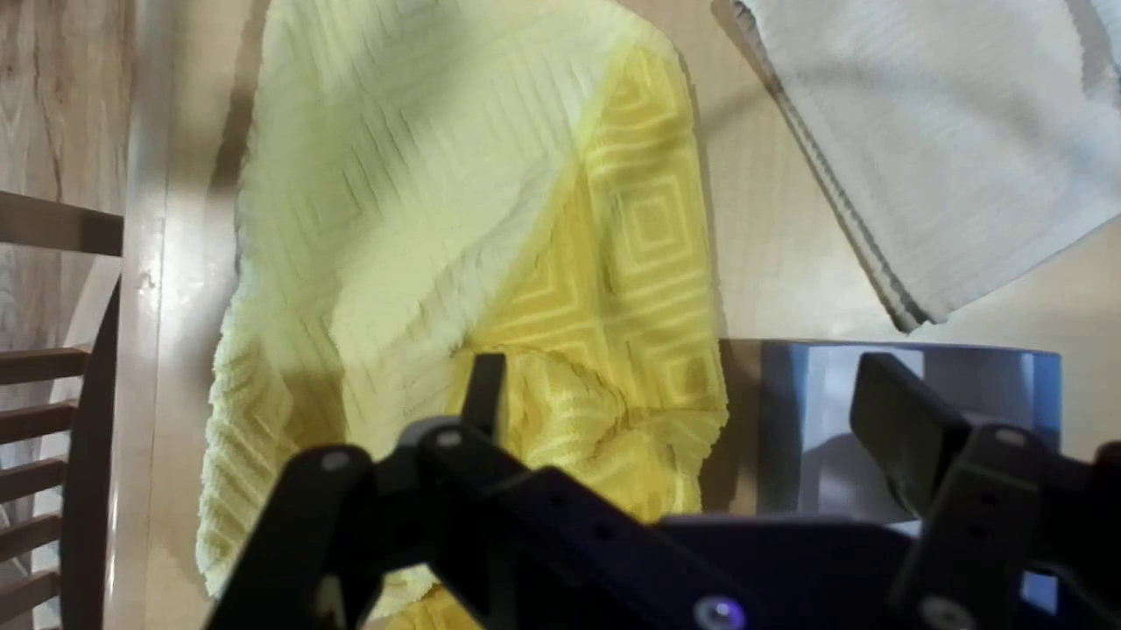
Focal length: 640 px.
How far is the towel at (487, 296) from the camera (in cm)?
30.2
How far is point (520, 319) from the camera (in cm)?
31.9
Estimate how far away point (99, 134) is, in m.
1.082
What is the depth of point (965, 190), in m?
0.350
